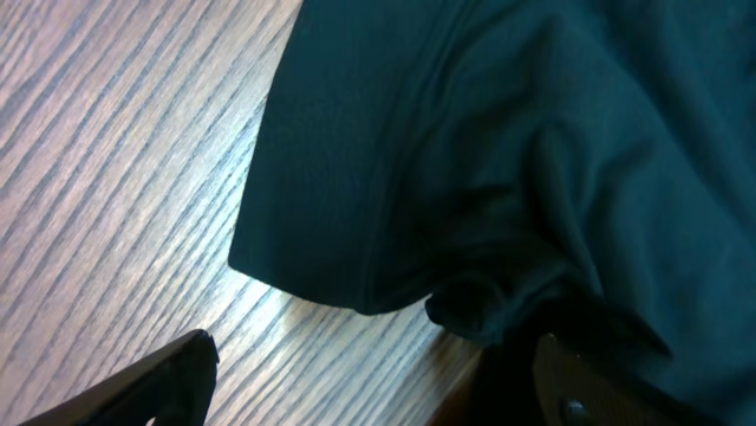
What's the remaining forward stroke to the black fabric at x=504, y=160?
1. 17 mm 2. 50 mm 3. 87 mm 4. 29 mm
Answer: 3. 87 mm
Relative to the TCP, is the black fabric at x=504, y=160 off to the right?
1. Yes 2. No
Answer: 1. Yes
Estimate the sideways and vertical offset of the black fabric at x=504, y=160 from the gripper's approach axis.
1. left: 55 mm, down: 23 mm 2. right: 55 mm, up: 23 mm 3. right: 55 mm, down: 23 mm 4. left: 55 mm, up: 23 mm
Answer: 2. right: 55 mm, up: 23 mm
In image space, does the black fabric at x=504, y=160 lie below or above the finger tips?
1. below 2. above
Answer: 2. above
